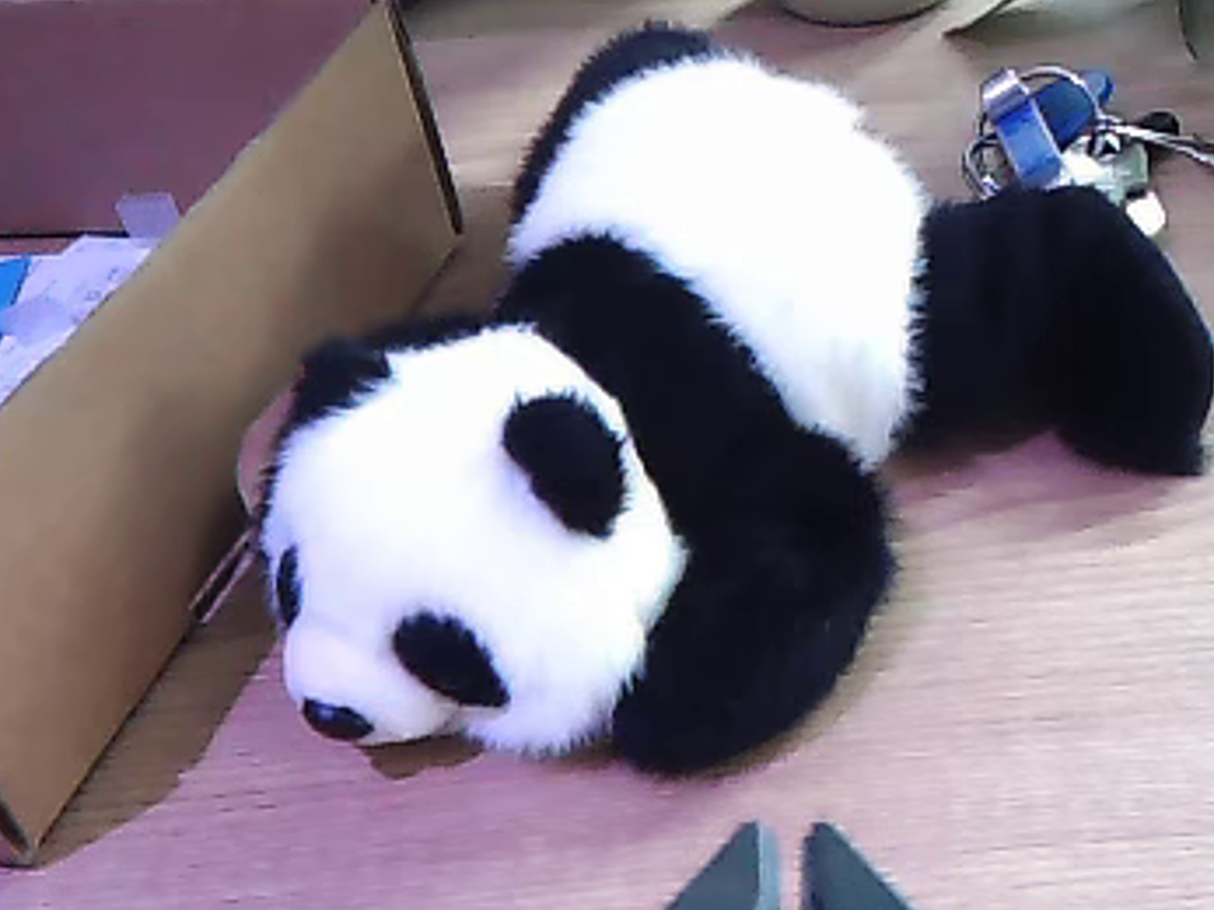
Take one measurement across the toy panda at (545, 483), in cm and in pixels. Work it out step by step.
Real size ≈ 15.9 cm
Opposite edges: (285, 648), (1007, 192)
Size in the image = √((1007 − 285)² + (648 − 192)²) = 854 px
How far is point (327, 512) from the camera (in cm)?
25.4
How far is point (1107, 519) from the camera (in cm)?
29.9
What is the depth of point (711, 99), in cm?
30.1
